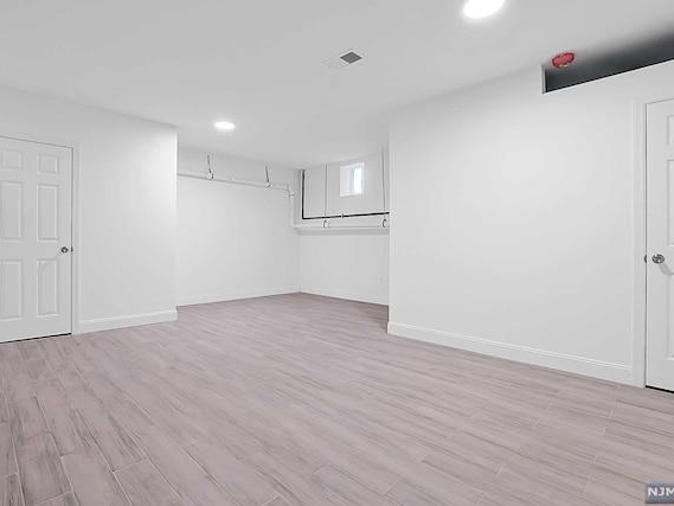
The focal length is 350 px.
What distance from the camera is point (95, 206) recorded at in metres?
4.06

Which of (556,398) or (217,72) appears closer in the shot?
(556,398)

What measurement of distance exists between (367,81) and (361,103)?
0.57 metres

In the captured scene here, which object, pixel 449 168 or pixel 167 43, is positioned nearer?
pixel 167 43

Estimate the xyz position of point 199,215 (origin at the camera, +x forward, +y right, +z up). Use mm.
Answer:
(6161, -2449, 671)

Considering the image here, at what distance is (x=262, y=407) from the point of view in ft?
7.40

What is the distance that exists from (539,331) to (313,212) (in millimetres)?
5138

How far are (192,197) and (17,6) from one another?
386cm

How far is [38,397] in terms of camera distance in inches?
90.1

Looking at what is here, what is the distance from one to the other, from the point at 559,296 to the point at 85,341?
15.1 feet

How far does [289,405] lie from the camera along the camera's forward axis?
2282mm

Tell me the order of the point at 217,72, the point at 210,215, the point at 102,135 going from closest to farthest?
the point at 217,72
the point at 102,135
the point at 210,215

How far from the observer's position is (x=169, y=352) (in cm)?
334

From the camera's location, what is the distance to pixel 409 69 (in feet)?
10.5

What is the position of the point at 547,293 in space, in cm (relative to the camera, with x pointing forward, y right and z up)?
(313, 181, -35)

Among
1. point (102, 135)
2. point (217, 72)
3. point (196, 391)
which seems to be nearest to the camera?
point (196, 391)

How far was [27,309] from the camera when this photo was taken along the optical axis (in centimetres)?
363

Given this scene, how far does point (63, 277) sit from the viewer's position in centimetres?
383

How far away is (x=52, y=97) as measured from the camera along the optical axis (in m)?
3.72

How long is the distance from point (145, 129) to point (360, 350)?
12.5 ft

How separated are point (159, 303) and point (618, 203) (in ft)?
16.4

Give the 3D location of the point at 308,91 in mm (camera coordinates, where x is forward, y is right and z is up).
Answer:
(3703, -306, 1692)
